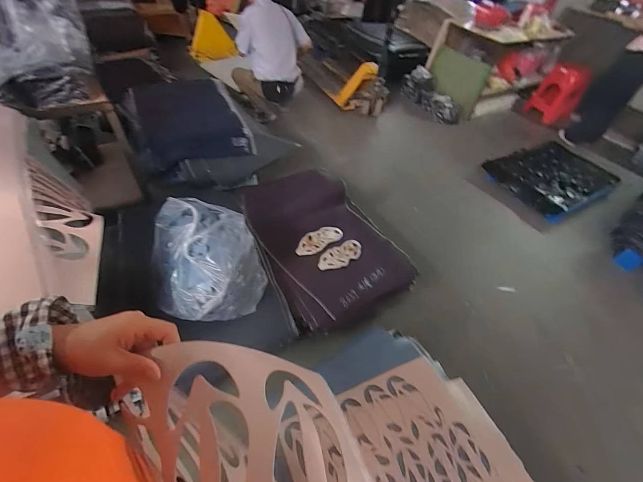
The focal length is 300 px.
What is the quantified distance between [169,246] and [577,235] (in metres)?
2.39

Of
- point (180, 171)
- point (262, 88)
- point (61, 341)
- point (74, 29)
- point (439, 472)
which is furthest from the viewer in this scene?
point (262, 88)

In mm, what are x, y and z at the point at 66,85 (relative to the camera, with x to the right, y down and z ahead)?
(-985, -601, 1156)

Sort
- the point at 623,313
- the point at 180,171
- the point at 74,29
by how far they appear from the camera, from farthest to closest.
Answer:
1. the point at 623,313
2. the point at 180,171
3. the point at 74,29

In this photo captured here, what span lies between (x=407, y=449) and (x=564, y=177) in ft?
7.66

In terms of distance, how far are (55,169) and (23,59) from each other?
45.5cm

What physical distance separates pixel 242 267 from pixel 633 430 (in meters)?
2.50

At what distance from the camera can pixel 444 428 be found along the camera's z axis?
0.92m

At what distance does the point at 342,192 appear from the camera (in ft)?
5.38

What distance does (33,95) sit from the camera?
3.737ft

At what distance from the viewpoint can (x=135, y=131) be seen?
1.71m

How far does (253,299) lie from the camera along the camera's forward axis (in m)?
1.16

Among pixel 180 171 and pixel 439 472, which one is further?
pixel 180 171

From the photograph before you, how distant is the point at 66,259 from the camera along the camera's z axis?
698mm

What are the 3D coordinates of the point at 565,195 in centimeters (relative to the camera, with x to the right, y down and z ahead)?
(166.5, -31.4, 208.4)

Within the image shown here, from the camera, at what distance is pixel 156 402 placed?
0.31 m

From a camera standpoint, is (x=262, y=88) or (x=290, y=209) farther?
(x=262, y=88)

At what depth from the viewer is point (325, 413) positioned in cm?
33.8

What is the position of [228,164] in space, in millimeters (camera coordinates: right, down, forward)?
(-552, -453, 1783)

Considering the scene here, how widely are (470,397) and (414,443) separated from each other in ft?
0.85

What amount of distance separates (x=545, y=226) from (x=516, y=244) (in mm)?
208

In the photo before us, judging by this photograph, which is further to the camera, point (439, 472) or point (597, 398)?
point (597, 398)

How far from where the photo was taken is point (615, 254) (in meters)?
1.88
